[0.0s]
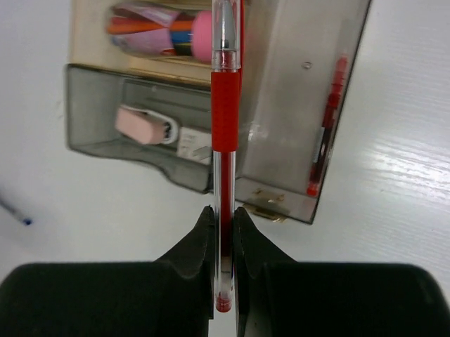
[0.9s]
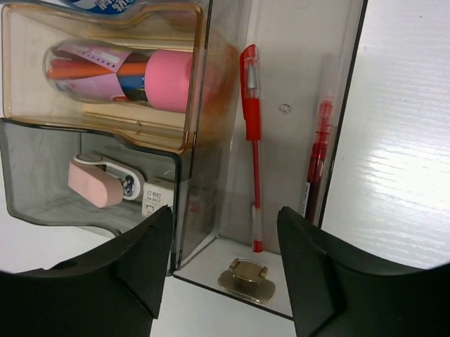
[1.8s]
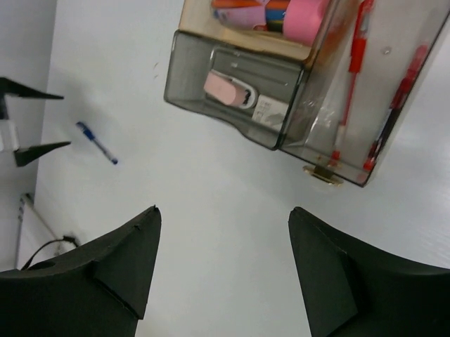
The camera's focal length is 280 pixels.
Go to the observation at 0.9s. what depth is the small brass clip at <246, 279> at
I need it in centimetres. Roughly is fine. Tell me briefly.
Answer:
About 18 centimeters.
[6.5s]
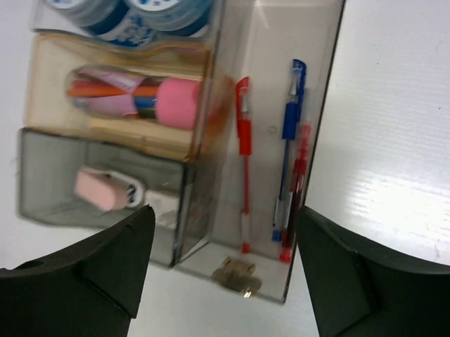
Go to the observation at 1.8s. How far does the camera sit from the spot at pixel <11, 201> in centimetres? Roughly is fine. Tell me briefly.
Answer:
Maybe 78 centimeters.
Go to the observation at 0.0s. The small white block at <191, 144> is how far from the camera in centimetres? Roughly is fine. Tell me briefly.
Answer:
The depth is 26 centimeters.
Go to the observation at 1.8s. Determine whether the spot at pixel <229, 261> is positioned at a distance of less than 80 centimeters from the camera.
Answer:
yes
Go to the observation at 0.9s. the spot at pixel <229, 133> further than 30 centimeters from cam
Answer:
no
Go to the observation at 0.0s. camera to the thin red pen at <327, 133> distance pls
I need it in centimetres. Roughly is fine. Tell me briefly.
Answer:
That's 23 centimeters.
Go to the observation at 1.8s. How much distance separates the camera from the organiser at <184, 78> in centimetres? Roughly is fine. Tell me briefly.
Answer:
Estimated at 34 centimeters.
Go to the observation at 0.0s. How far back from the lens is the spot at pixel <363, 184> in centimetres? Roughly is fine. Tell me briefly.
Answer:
Maybe 23 centimeters.
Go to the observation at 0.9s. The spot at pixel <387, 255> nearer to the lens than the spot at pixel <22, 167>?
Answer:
yes
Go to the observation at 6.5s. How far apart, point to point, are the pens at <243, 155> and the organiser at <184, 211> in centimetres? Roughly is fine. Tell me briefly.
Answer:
roughly 8 centimeters
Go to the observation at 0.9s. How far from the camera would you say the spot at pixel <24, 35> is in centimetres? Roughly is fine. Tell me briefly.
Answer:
Looks like 20 centimeters.
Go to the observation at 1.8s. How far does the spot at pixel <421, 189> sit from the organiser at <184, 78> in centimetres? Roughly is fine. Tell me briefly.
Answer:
Around 28 centimeters.
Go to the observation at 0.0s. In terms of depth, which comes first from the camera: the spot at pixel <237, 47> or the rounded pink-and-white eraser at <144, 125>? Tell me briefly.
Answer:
The spot at pixel <237, 47>, by the look of it.
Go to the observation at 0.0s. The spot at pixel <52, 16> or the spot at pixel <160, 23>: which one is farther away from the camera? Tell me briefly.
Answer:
The spot at pixel <52, 16> is deeper.
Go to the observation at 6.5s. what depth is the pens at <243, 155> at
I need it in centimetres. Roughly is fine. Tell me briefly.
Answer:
The pens at <243, 155> sits about 24 centimeters away.
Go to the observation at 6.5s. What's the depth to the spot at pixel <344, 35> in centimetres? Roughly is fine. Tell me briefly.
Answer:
Around 22 centimeters.
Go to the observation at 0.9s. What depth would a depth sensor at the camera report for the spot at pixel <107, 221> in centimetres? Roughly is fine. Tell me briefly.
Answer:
23 centimeters, roughly.
